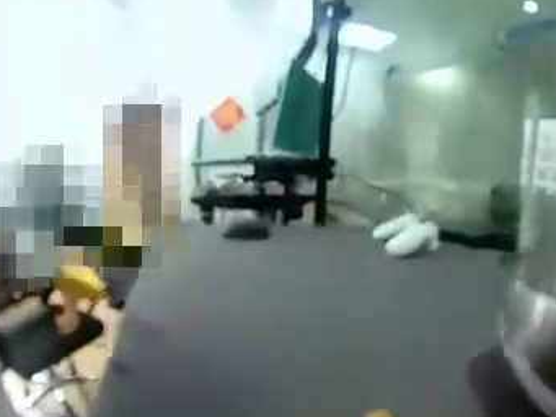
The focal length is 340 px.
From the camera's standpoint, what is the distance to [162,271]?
468 mm

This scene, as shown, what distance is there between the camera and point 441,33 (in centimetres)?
90.0

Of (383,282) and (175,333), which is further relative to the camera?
(383,282)

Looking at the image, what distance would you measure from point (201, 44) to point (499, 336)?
10.616ft

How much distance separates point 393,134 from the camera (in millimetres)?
1205

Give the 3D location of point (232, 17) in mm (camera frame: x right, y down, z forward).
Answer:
(-515, -1771, 2800)

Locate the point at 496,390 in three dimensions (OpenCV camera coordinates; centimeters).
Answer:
(14.7, 12.2, 17.4)

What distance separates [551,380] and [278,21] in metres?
3.216

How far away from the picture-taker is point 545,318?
0.110 m

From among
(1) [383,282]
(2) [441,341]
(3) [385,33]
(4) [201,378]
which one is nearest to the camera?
(4) [201,378]

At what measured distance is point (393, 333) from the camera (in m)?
0.274

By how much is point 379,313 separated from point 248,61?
2.996 m

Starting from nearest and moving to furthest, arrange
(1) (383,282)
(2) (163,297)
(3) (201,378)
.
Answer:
(3) (201,378) → (2) (163,297) → (1) (383,282)

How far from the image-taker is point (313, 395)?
193mm

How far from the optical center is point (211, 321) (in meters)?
0.307

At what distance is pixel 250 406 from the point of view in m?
0.184

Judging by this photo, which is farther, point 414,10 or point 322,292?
point 414,10

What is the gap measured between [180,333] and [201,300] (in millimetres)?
76

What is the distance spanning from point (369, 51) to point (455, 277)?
51.07 inches

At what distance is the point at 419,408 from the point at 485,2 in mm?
988

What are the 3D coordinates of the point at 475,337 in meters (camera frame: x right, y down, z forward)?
(0.175, 0.113, 0.253)

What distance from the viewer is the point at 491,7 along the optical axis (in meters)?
0.670
